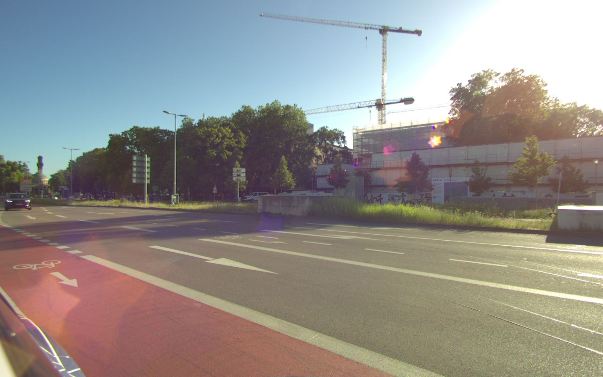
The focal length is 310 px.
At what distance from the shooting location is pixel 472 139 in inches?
2059

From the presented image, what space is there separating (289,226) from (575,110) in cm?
6643

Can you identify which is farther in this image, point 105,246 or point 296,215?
point 296,215

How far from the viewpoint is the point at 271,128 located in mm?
78743

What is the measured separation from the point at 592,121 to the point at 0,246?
7239 cm

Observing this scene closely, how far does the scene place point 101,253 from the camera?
796 cm

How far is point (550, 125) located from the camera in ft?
149

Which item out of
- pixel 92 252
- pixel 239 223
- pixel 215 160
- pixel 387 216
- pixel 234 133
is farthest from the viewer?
pixel 234 133

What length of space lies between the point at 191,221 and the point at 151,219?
3.22 metres

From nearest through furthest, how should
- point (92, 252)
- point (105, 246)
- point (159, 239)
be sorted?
1. point (92, 252)
2. point (105, 246)
3. point (159, 239)

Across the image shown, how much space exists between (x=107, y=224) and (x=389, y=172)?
44.7 meters

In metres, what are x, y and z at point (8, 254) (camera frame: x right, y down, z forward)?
(-7.17, 1.62, 7.80)

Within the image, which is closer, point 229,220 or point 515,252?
point 515,252

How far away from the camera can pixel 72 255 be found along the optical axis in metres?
7.70

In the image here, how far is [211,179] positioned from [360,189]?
30.5 m

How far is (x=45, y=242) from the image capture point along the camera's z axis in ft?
32.2

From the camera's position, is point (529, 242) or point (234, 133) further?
point (234, 133)

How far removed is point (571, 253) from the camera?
7.08m

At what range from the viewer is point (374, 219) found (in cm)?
1385

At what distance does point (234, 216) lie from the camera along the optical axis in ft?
61.6

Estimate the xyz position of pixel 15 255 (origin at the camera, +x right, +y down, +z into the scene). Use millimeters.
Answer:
(-6947, 1640, 7731)

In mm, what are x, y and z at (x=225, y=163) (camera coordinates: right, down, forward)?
(-15433, -4977, 68161)

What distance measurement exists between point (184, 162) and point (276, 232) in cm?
5401
